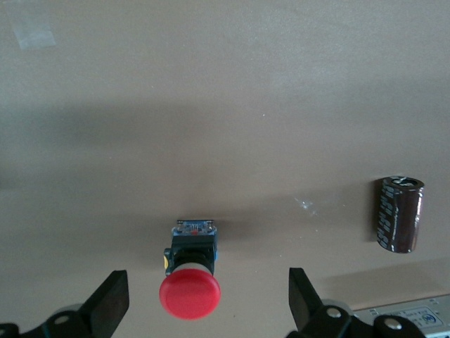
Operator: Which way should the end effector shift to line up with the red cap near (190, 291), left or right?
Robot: Left.
